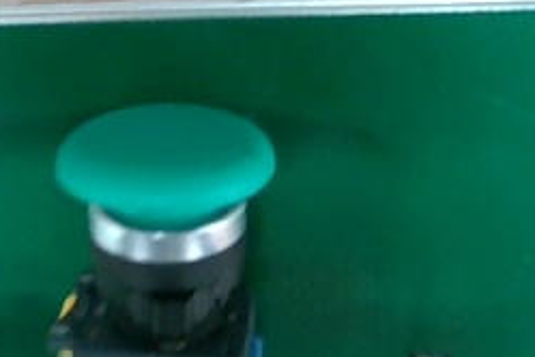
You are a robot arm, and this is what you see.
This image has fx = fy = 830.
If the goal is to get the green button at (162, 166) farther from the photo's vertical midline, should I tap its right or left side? right
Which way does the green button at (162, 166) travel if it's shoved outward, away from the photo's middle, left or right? left
